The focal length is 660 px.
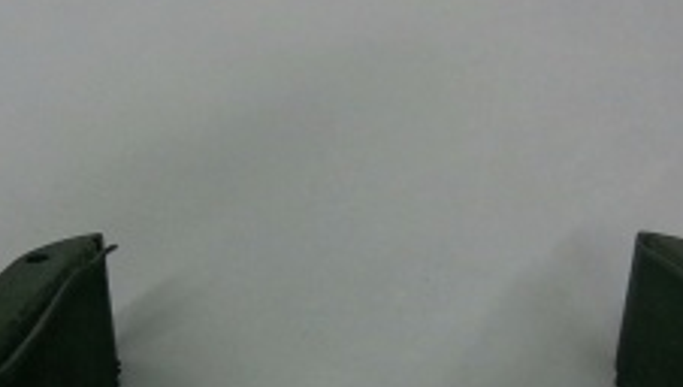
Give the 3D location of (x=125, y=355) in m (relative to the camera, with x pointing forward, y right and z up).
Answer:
(0.101, -0.034, -0.025)

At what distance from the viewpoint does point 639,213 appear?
11.9 cm

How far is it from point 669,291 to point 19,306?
2.96 inches

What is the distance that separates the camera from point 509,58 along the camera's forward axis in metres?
0.138

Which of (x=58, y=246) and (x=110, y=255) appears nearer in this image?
(x=58, y=246)

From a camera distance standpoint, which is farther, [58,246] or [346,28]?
[346,28]

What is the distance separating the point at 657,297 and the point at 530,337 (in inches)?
1.05

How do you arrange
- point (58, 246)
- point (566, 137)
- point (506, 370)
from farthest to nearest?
point (566, 137) > point (506, 370) > point (58, 246)

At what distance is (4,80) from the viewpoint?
0.128 m

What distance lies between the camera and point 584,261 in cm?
11.3

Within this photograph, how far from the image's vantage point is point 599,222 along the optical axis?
0.118 meters

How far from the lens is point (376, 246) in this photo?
4.45 inches

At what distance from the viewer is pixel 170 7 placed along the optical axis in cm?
14.1

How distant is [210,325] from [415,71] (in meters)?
0.066

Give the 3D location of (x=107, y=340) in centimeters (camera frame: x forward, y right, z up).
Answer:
(9.3, -3.4, -2.1)

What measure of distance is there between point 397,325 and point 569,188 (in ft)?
0.139

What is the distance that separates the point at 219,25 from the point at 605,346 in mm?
97

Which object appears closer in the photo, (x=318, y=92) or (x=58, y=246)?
(x=58, y=246)

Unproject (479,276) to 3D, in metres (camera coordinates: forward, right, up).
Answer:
(0.111, 0.023, -0.014)

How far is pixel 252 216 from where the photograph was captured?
0.115 metres

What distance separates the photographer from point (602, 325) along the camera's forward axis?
0.354 feet

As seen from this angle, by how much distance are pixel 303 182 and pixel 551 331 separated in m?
0.049

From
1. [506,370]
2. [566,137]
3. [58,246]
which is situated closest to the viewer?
[58,246]
